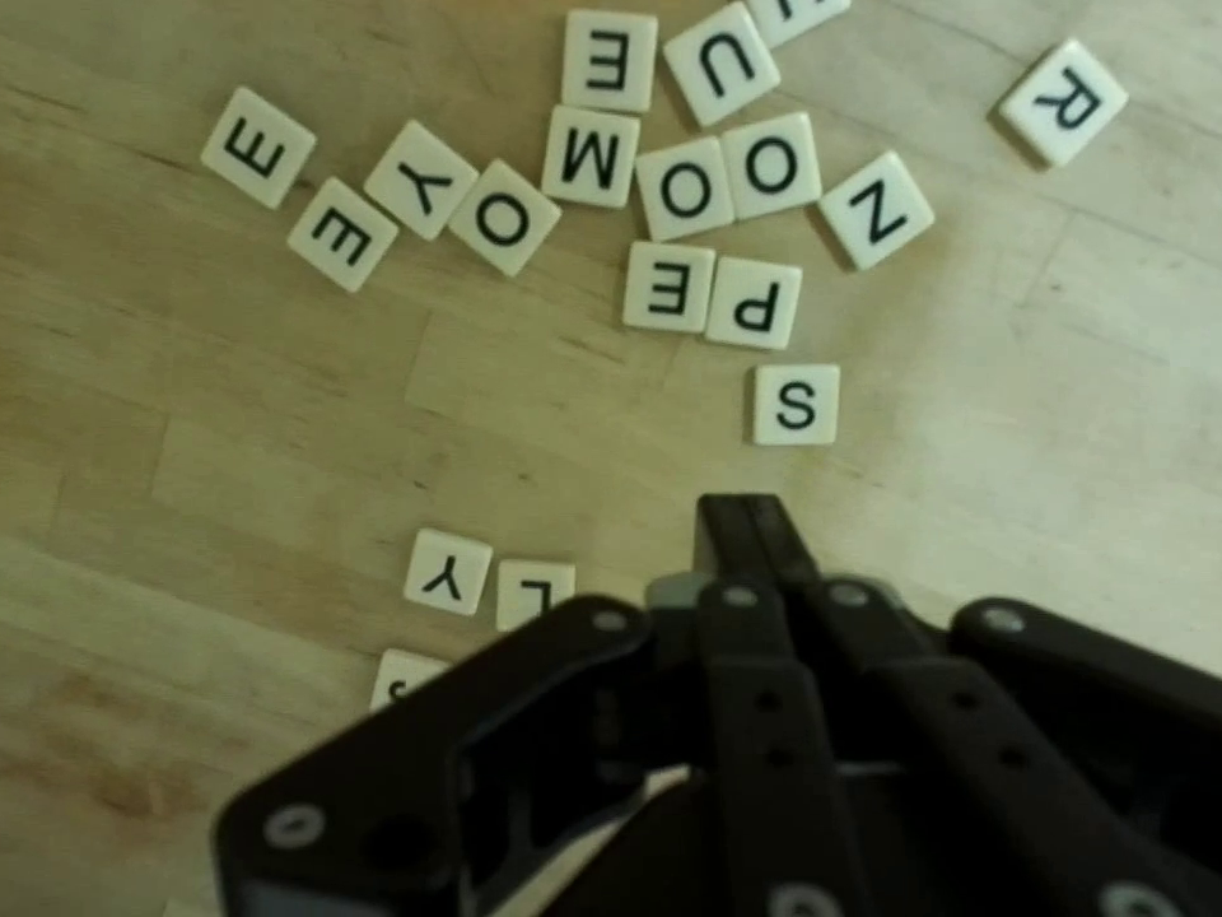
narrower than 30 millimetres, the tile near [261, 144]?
Yep
